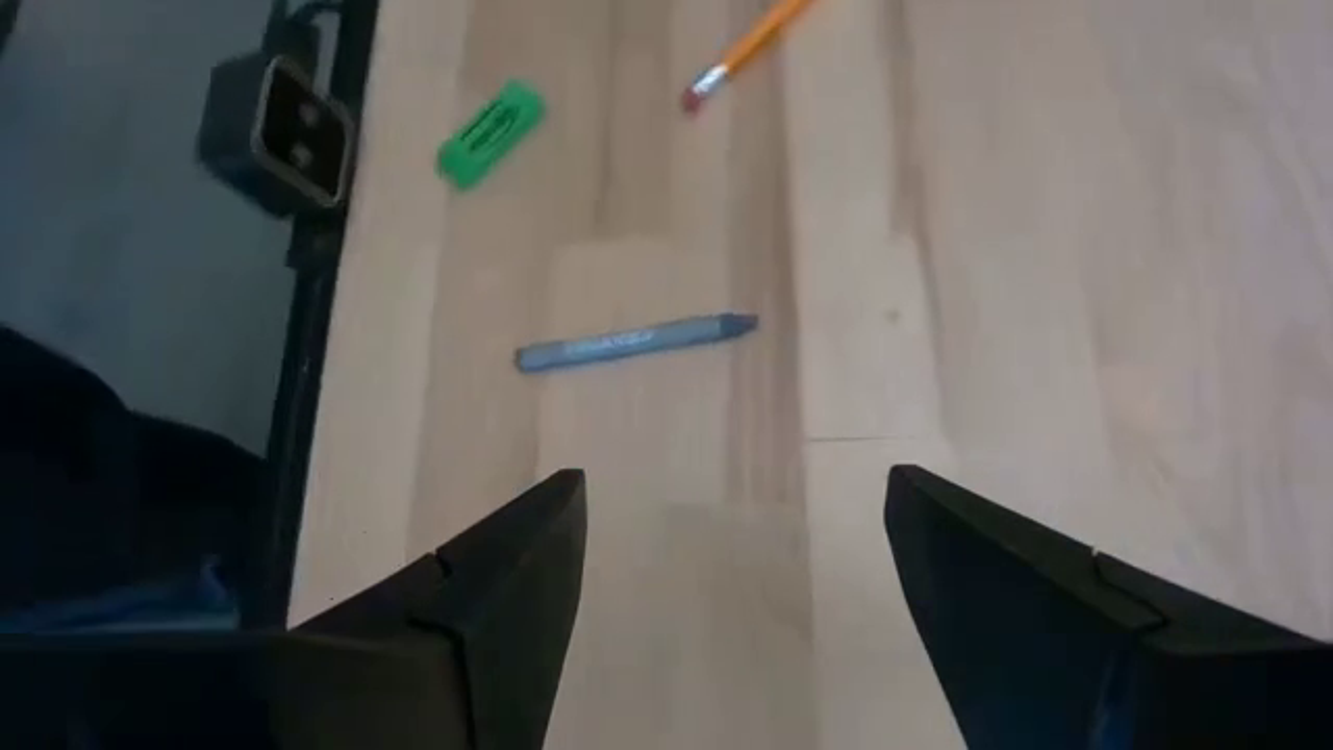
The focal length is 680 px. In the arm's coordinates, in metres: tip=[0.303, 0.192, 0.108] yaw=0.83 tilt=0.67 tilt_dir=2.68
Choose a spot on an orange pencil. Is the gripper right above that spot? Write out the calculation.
Orange pencil: at (715, 76)
Spot straight below the gripper: (777, 534)
Gap right in the image ≈ -0.017 m
Gap up in the image ≈ 0.174 m
Image right, in the arm's axes = (cos(yaw), sin(yaw)) = (cos(0.83), sin(0.83)) = (0.675, 0.738)
Image up, in the arm's axes = (-sin(yaw), cos(yaw)) = (-0.738, 0.675)
Move = gap right × image right + gap up × image up = -0.017 × (0.675, 0.738) + 0.174 × (-0.738, 0.675) = (-0.140, 0.105) m
Target = tip + move = (0.303, 0.192) + (-0.140, 0.105) = (0.163, 0.297) m
Distance to move = √((-0.140)² + 0.105²) = 0.175 m
Lined up (within 0.02 m)? 0.175 ≥ 0.02, so no
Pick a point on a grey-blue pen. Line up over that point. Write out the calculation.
Grey-blue pen: at (705, 330)
Spot straight below the gripper: (777, 534)
Gap right in the image ≈ -0.022 m
Gap up in the image ≈ 0.070 m
Image right, in the arm's axes = (cos(yaw), sin(yaw)) = (cos(0.83), sin(0.83)) = (0.675, 0.738)
Image up, in the arm's axes = (-sin(yaw), cos(yaw)) = (-0.738, 0.675)
Move = gap right × image right + gap up × image up = -0.022 × (0.675, 0.738) + 0.070 × (-0.738, 0.675) = (-0.067, 0.031) m
Target = tip + move = (0.303, 0.192) + (-0.067, 0.031) = (0.236, 0.223) m
Distance to move = √((-0.067)² + 0.031²) = 0.074 m
Already lined up (within 0.02 m)? 0.074 ≥ 0.02, so no
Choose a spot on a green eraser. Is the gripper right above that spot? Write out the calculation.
Green eraser: at (507, 117)
Spot straight below the gripper: (777, 534)
Gap right in the image ≈ -0.103 m
Gap up in the image ≈ 0.166 m
Image right, in the arm's axes = (cos(yaw), sin(yaw)) = (cos(0.83), sin(0.83)) = (0.675, 0.738)
Image up, in the arm's axes = (-sin(yaw), cos(yaw)) = (-0.738, 0.675)
Move = gap right × image right + gap up × image up = -0.103 × (0.675, 0.738) + 0.166 × (-0.738, 0.675) = (-0.192, 0.036) m
Target = tip + move = (0.303, 0.192) + (-0.192, 0.036) = (0.111, 0.228) m
Distance to move = √((-0.192)² + 0.036²) = 0.195 m
Lined up (within 0.02 m)? 0.195 ≥ 0.02, so no
